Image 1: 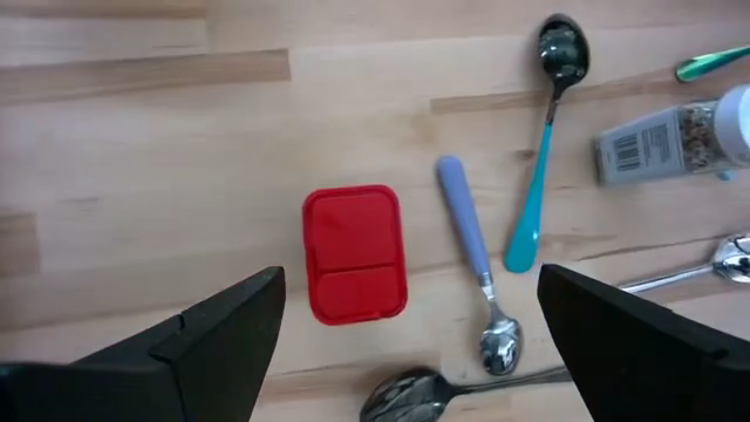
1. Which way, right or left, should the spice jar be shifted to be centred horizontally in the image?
left
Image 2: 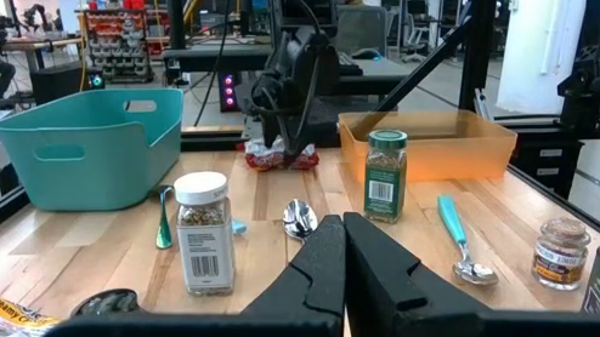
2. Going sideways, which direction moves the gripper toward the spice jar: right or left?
left
